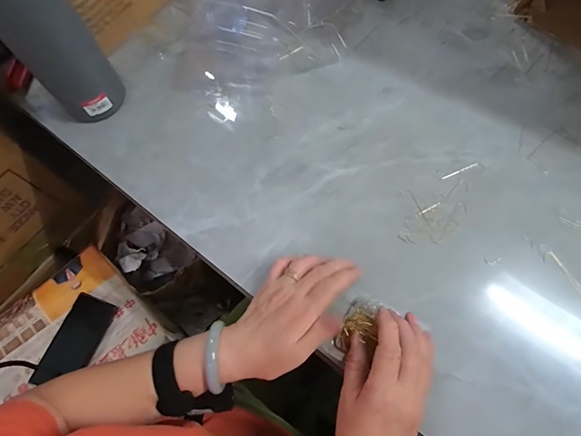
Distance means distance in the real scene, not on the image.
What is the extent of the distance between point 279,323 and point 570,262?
340 mm

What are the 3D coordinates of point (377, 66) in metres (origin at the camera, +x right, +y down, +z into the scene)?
(0.127, -0.221, 0.518)

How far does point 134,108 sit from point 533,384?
58.6cm

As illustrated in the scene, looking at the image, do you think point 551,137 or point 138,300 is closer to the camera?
point 551,137

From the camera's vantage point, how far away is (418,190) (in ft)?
1.440

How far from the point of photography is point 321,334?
33.6 cm

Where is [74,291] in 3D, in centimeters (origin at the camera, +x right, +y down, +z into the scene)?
(-41.0, 13.9, 67.5)

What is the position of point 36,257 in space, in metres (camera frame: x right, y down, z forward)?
(-0.532, 0.083, 0.744)

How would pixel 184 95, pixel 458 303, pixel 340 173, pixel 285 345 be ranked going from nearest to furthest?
1. pixel 285 345
2. pixel 458 303
3. pixel 340 173
4. pixel 184 95

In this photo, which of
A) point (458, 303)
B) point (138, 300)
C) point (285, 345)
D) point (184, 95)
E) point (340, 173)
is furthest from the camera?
point (138, 300)

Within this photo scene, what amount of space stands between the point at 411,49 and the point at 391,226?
0.286m

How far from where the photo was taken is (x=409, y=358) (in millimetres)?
312

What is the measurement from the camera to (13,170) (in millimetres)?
596

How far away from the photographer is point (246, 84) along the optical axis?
0.500m

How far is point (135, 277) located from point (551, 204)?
2.388 feet

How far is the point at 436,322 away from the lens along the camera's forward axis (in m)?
0.382

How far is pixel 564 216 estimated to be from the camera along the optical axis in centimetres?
42.2

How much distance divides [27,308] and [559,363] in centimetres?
82.5

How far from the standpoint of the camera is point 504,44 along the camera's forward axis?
0.523m

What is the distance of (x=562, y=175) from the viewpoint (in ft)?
1.451

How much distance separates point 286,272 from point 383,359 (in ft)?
0.407

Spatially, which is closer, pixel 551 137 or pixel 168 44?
pixel 551 137

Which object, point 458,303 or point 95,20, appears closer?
point 458,303
